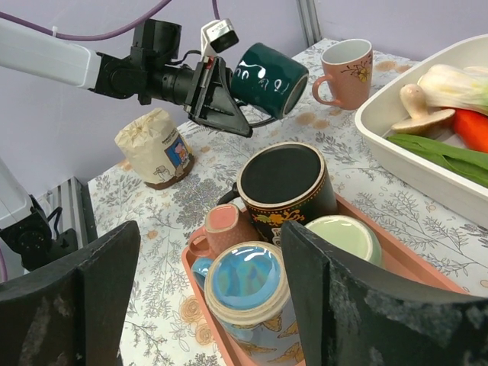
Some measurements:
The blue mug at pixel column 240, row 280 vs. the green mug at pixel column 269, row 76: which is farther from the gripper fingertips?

green mug

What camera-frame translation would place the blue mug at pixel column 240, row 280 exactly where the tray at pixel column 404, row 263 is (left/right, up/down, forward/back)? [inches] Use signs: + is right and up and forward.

[7.2, 0.0, 2.4]

